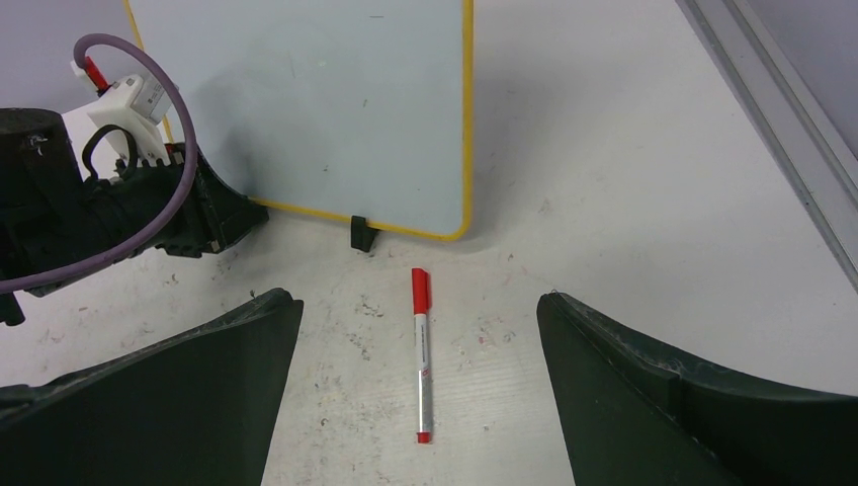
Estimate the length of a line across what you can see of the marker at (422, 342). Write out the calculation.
Actual size ~ 13.9 cm
Edges: (420, 268), (425, 442)
Size in the image = sqrt((425 - 420)**2 + (442 - 268)**2) = 174 px
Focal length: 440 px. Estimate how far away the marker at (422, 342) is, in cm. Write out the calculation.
Distance from the camera = focal length * actual size / size in the image = 440 * 13.9 / 174 = 35.1 cm
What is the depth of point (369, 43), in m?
0.321
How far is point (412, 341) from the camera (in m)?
0.372
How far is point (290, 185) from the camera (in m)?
0.422
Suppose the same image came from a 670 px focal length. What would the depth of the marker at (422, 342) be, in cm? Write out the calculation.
Distance from the camera = focal length * actual size / size in the image = 670 * 13.9 / 174 = 53.5 cm
